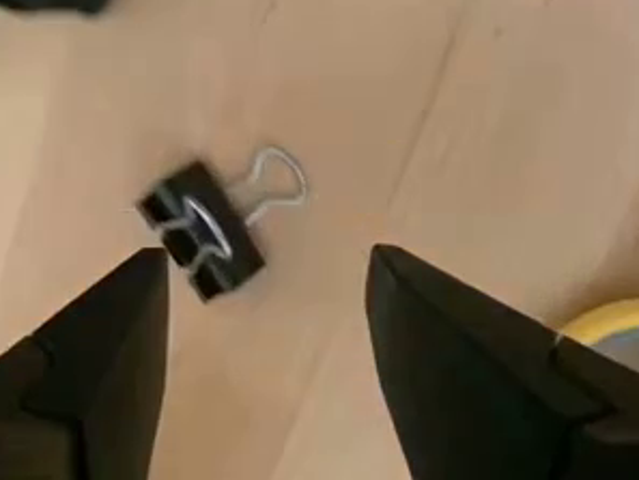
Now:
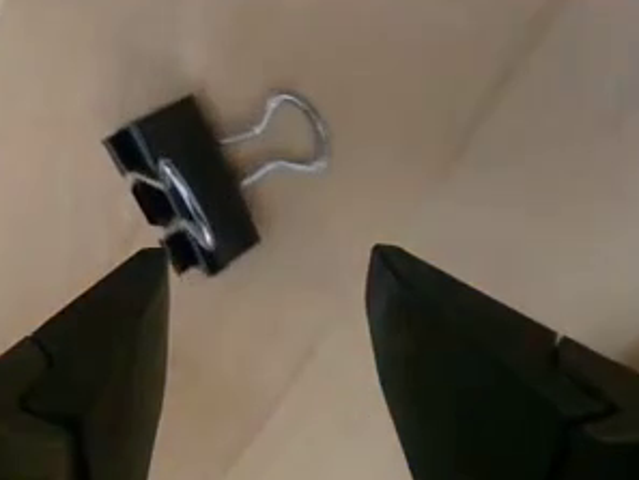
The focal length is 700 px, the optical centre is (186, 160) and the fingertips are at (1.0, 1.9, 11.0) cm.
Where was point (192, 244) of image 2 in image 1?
[214, 274]
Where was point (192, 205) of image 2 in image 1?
[216, 230]
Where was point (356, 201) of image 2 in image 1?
[334, 223]
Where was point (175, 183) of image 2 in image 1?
[200, 213]
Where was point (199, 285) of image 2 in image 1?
[221, 311]
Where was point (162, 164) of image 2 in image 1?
[187, 202]
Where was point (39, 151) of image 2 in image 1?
[83, 223]
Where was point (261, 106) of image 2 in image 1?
[252, 160]
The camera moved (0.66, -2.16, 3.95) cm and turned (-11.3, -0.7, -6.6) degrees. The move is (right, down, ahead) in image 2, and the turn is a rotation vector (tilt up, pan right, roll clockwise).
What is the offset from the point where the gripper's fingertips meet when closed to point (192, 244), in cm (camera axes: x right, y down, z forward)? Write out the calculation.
Same point in image 1: (214, 274)
Lens distortion: small
With the camera's turn undone = (214, 274) rotated by (11.3, 0.7, 6.6) degrees = (217, 138)
Disparity in y = 138 − 244 = -106 px
Pixels from centre = 138 − 160 = -22 px
Depth = (focal length × move down − pixels from centre × move ahead) / disparity = (700 × (-2.16) − (-22) × 3.95) / (-106) = (-1512 − (-86.9)) / (-106) = -1425.1 / (-106) = 13.4 cm
Right of the camera = (x − centre x) × depth / focal length = (192 − 186) × 13.4 / 700 = 0.1 cm
Down from the camera = (y − centre y) × depth / focal length = (244 − 160) × 13.4 / 700 = 1.6 cm
Offset = (right, down, depth) − fingertips = (0.1, 1.6, 13.4) − (1.0, 1.9, 11.0) = (-0.9, -0.3, 2.4) cm
Between the fingers? no
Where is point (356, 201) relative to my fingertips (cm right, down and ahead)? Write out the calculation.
Same point in image 1: (334, 223)
Lens distortion: small
With the camera's turn undone = (334, 223) rotated by (11.3, 0.7, 6.6) degrees = (343, 102)
Disparity in y = 102 − 201 = -99 px
Pixels from centre = 102 − 160 = -58 px
Depth = (focal length × move down − pixels from centre × move ahead) / disparity = (700 × (-2.16) − (-58) × 3.95) / (-99) = (-1512 − (-229.1)) / (-99) = -1282.9 / (-99) = 13.0 cm
Right of the camera = (x − centre x) × depth / focal length = (356 − 186) × 13.0 / 700 = 3.2 cm
Down from the camera = (y − centre y) × depth / focal length = (201 − 160) × 13.0 / 700 = 0.8 cm
Offset = (right, down, depth) − fingertips = (3.2, 0.8, 13.0) − (1.0, 1.9, 11.0) = (2.2, -1.1, 2.0) cm
Between the fingers? no
